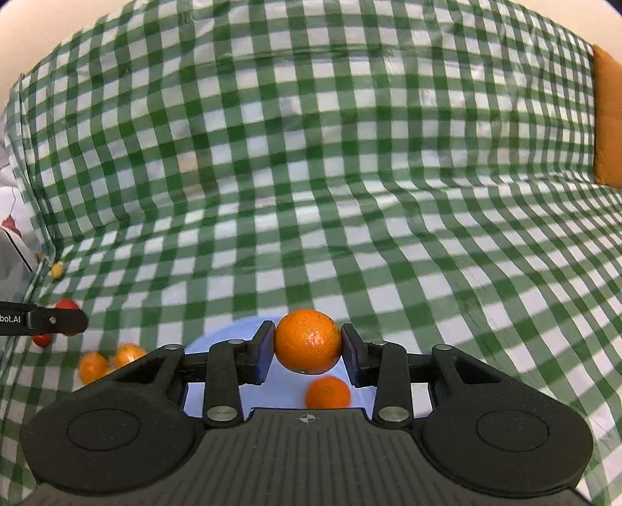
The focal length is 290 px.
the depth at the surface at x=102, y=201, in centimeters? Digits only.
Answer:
43.4
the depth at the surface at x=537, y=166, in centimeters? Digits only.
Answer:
48.5
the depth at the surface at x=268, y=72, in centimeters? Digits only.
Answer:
38.7
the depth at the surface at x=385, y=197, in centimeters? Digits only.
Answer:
43.5
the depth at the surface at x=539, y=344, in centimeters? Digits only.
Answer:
23.0
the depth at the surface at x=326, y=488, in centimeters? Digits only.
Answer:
3.6
